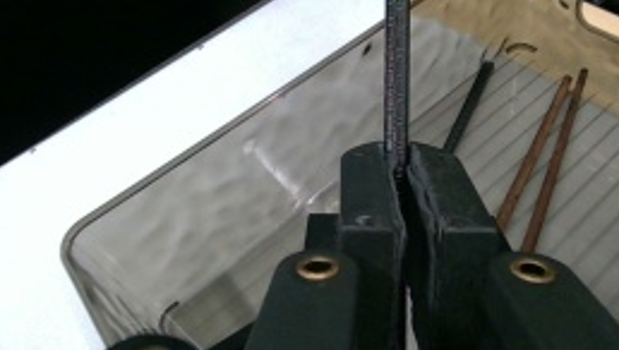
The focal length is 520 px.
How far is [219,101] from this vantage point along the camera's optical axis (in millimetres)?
327

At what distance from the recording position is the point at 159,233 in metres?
0.22

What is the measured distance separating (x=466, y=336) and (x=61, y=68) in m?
0.42

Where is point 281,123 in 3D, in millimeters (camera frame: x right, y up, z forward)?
(-11, 22, 225)

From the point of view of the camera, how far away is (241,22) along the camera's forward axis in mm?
369

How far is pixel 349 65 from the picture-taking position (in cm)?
23.0

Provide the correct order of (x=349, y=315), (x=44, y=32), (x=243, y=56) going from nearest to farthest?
1. (x=349, y=315)
2. (x=243, y=56)
3. (x=44, y=32)

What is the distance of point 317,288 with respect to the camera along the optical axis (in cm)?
6.7

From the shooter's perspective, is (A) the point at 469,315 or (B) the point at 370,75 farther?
(B) the point at 370,75

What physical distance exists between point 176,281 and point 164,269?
0.038 ft

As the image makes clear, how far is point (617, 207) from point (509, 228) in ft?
0.16

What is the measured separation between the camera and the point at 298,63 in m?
0.33

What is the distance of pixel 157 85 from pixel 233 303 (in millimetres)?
170

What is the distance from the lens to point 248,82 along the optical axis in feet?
1.09

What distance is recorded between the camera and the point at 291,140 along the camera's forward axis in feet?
0.77

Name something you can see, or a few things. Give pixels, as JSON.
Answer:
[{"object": "dark chopstick", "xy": [399, 3]}]

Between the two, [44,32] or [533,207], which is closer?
[533,207]

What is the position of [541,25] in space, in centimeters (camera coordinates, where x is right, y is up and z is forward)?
(13.2, 8.5, 28.4)
